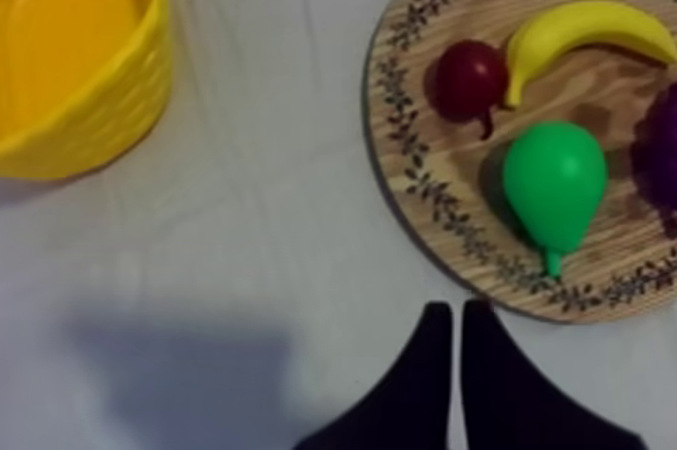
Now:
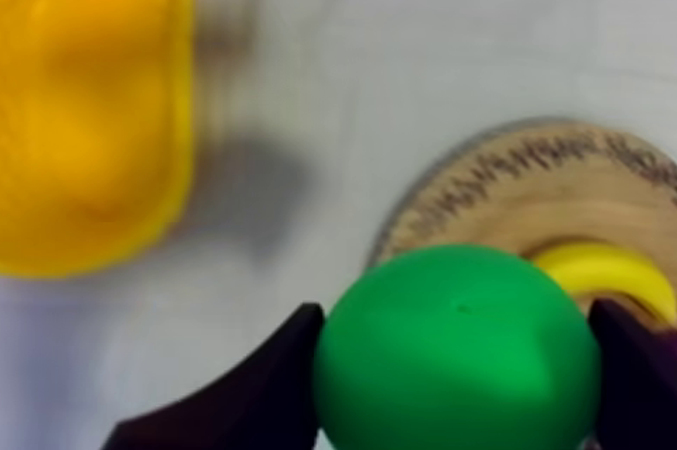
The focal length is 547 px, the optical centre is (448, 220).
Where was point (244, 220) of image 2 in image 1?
[238, 98]
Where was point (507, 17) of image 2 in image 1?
out of view
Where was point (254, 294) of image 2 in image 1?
[265, 160]
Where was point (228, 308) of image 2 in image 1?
[244, 184]
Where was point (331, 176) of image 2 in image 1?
[306, 35]
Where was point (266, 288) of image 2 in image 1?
[276, 150]
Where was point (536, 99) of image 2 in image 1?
out of view
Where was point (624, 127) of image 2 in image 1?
out of view
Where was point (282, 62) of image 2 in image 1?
out of view
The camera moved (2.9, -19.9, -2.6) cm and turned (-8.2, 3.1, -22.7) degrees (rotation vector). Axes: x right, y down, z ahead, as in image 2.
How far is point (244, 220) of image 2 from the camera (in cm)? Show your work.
Match in image 1: (238, 98)
Lens distortion: too large to triangulate
Depth by eye: about 37.6 cm
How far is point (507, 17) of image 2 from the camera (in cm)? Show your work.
Match in image 1: out of view, so can't triangulate
Depth by eye: about 40.6 cm
